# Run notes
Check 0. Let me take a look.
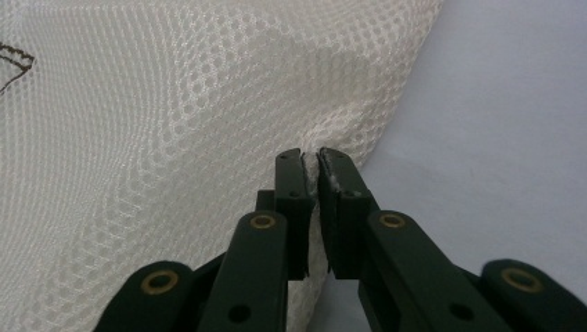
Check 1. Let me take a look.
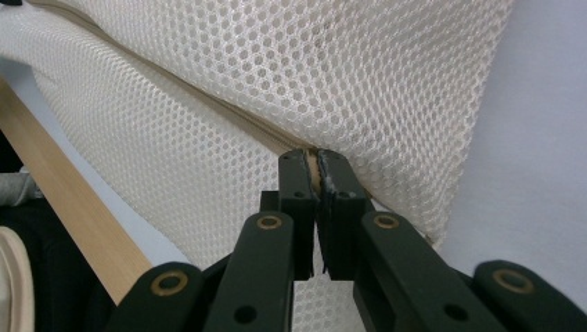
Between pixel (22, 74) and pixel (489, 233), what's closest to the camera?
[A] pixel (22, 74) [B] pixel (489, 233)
[B]
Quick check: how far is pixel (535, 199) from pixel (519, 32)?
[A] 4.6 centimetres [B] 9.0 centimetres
[B]
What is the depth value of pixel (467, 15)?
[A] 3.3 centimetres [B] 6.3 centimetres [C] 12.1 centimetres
[C]
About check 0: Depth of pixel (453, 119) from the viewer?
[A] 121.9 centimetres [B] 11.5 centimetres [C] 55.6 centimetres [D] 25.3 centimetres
[B]
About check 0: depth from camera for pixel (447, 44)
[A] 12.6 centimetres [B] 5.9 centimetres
[A]
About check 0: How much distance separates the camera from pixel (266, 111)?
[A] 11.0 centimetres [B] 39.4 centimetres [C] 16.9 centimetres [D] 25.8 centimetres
[A]
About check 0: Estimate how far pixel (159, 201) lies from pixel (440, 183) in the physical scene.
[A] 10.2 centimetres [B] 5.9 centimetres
[A]
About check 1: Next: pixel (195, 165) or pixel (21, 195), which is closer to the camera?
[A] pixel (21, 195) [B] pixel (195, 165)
[B]
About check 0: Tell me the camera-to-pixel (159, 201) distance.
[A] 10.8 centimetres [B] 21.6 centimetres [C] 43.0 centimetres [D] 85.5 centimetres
[A]
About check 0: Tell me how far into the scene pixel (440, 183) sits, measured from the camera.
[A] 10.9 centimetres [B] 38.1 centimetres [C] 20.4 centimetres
[A]
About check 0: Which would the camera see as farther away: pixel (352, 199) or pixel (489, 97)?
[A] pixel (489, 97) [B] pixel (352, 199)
[A]
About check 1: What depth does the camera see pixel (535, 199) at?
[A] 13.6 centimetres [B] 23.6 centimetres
[A]
